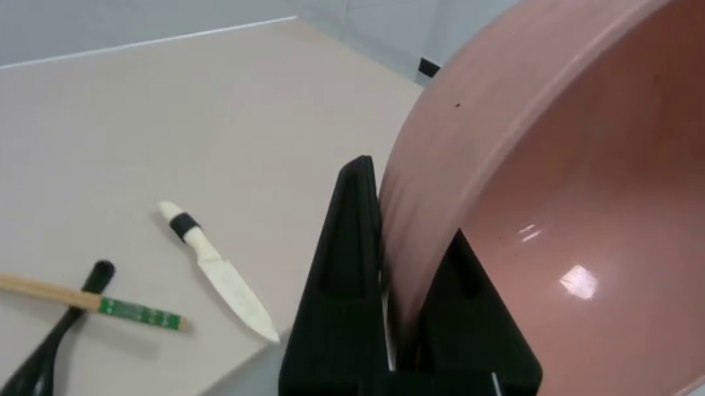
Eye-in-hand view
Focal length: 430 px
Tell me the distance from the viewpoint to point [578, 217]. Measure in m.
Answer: approx. 0.154 meters
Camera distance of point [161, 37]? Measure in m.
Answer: approx. 0.756 meters
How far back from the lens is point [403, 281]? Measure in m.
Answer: approx. 0.078 meters
